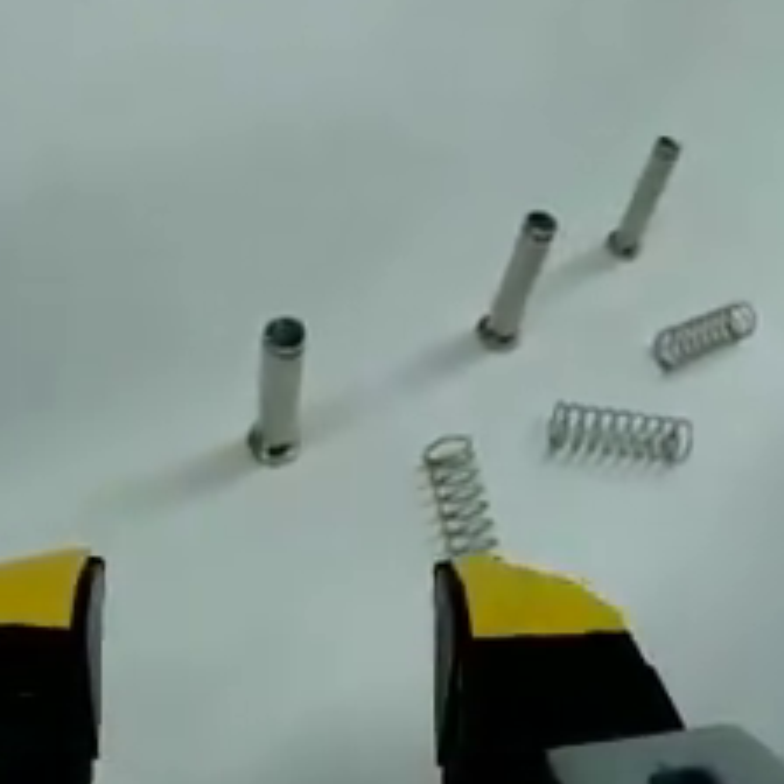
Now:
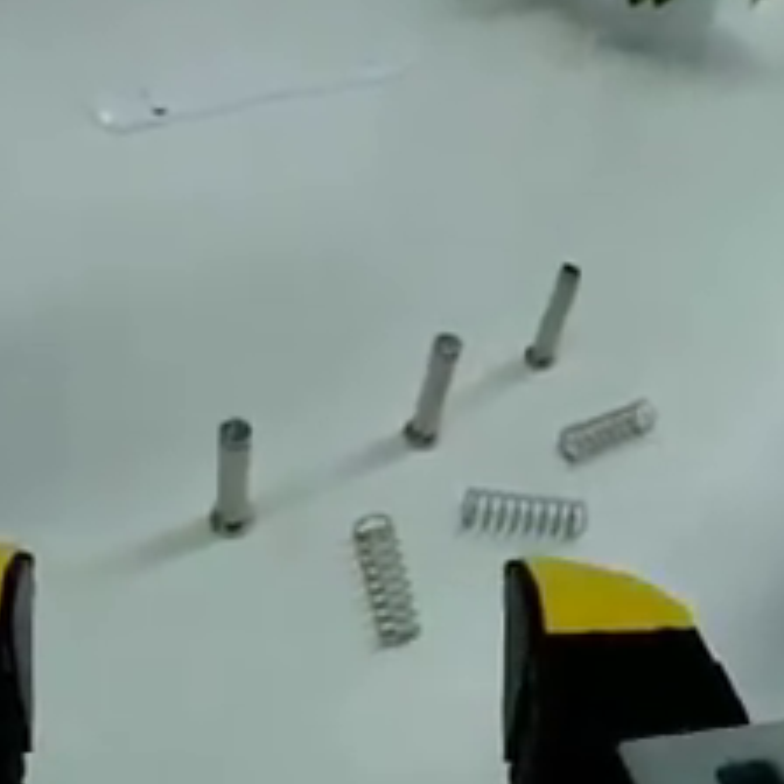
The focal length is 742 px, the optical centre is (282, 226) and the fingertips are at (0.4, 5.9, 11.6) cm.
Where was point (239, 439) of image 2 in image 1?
[289, 343]
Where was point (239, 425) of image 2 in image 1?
[289, 326]
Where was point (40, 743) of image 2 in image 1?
[106, 749]
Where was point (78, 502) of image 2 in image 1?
[96, 419]
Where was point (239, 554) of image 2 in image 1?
[288, 481]
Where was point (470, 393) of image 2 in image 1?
[549, 285]
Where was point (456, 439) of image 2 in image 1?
[537, 339]
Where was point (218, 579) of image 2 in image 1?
[267, 510]
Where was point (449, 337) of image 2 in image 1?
[541, 216]
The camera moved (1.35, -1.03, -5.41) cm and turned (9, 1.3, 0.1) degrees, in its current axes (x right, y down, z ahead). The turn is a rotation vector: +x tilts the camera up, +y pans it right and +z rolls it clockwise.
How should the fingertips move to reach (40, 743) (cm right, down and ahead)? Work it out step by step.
Match in image 1: (106, 749)
Lens distortion: too large to triangulate
Depth ≈ 19.3 cm
Right of the camera ≈ -8.0 cm
Down from the camera ≈ 17.2 cm
Offset = (right, down, depth) - fingertips = (-8.0, 17.2, 19.3) - (0.4, 5.9, 11.6) = (-8.4, 11.3, 7.7) cm
Between the fingers? no
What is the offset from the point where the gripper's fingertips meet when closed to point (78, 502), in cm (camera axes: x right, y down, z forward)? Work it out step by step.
Match in image 1: (96, 419)
Lens distortion: too large to triangulate
Depth ≈ 28.0 cm
Right of the camera ≈ -8.3 cm
Down from the camera ≈ 11.3 cm
Offset = (right, down, depth) - fingertips = (-8.3, 11.3, 28.0) - (0.4, 5.9, 11.6) = (-8.7, 5.4, 16.4) cm
Between the fingers? no
